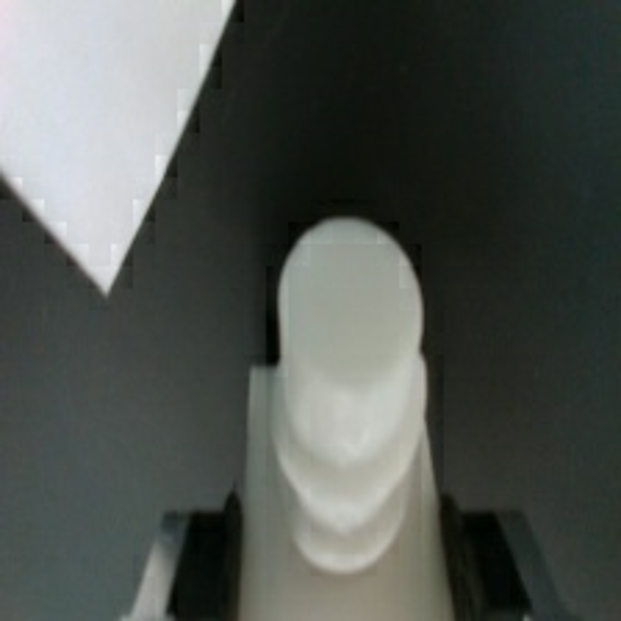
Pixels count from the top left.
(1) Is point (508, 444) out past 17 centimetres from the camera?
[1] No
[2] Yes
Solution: 1
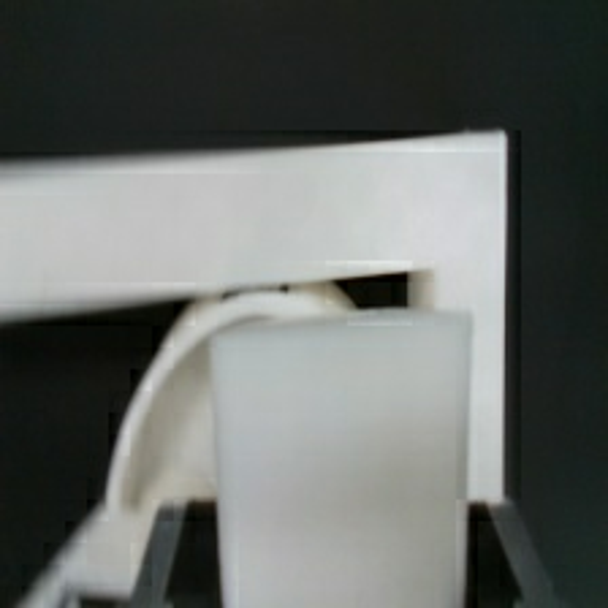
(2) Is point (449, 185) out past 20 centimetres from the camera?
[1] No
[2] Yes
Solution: 1
